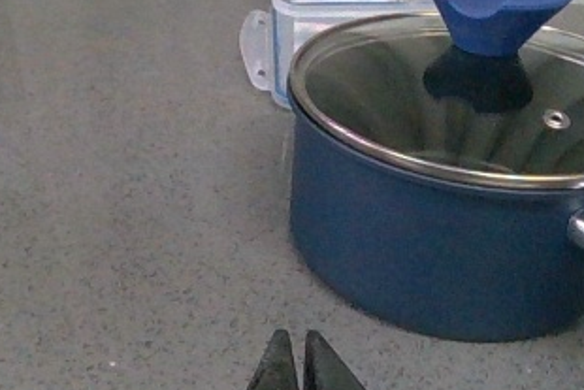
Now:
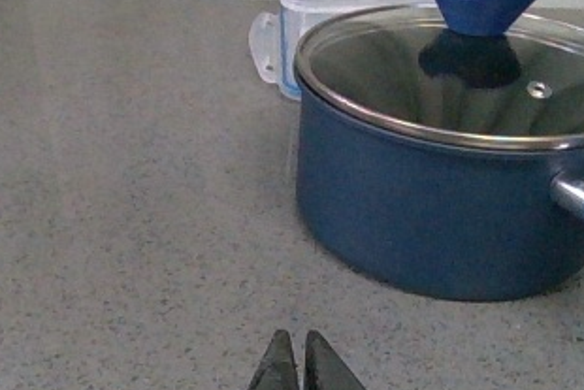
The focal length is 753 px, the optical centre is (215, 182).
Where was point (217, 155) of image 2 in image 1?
[206, 172]
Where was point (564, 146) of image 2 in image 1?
[583, 184]
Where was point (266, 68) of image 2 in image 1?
[258, 73]
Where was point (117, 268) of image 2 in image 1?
[98, 304]
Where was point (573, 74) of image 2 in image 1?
out of view
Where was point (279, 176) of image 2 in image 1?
[272, 196]
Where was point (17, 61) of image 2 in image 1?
out of view
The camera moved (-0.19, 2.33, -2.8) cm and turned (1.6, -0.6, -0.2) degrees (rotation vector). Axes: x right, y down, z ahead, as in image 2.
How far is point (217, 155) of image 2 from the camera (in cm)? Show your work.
In image 1: (206, 172)
Lens distortion: small
With the camera's turn undone = (206, 172) rotated by (-1.6, 0.6, 0.2) degrees = (214, 193)
Disparity in y = 193 - 155 = 38 px
Pixels from centre = 193 - 182 = 11 px
Depth = (focal length · move down - pixels from centre · move ahead) / disparity = (753 · 2.33 - 11 · (-2.8)) / 38 = (1754.49 - (-30.8)) / 38 = 1785.29 / 38 = 47.0 cm
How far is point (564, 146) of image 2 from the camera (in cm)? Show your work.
In image 1: (583, 184)
Lens distortion: small
With the camera's turn undone = (583, 184) rotated by (-1.6, 0.6, 0.2) degrees = (593, 206)
Disparity in y = 206 - 146 = 60 px
Pixels from centre = 206 - 182 = 24 px
Depth = (focal length · move down - pixels from centre · move ahead) / disparity = (753 · 2.33 - 24 · (-2.8)) / 60 = (1754.49 - (-67.2)) / 60 = 1821.69 / 60 = 30.4 cm
